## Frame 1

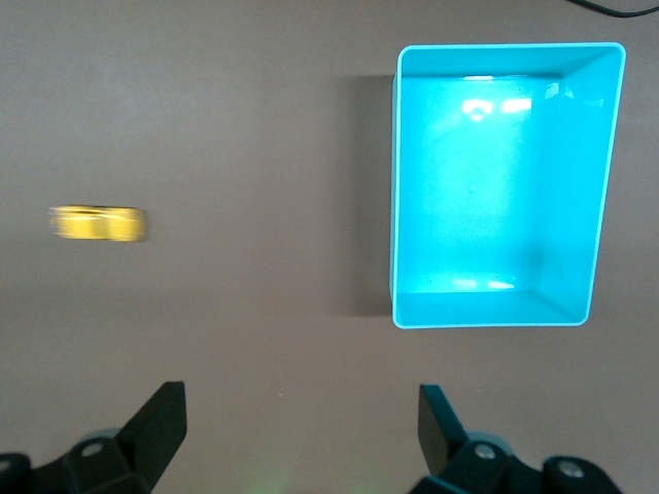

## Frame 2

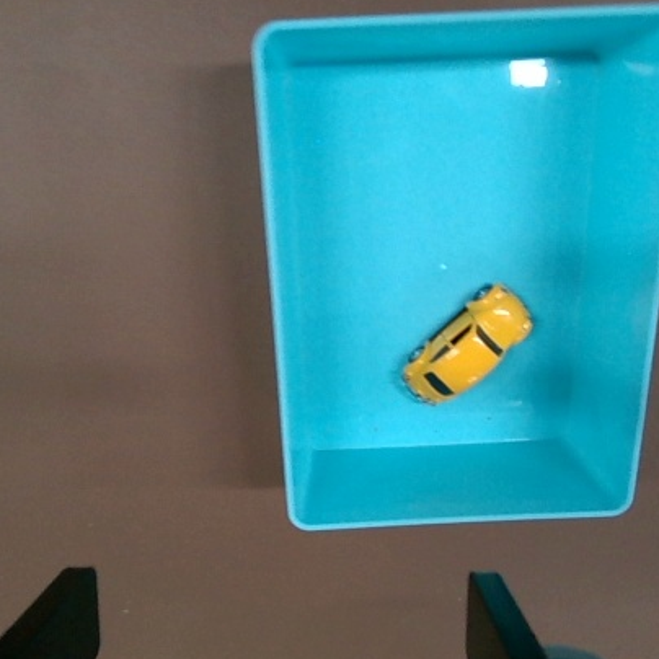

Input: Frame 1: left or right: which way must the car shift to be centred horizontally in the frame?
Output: right
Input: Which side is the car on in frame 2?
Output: right
